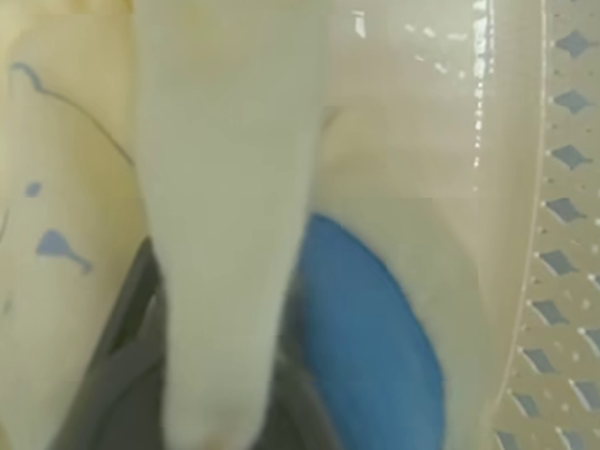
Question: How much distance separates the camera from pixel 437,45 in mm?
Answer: approx. 150 millimeters

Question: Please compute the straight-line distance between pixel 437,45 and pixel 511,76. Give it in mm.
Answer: approx. 16 millimeters

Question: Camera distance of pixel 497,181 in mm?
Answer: approx. 150 millimeters

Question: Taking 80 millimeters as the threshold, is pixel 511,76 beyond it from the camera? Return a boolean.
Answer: true

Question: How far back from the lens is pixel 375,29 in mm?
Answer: approx. 150 millimeters

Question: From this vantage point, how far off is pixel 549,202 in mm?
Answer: approx. 142 millimeters

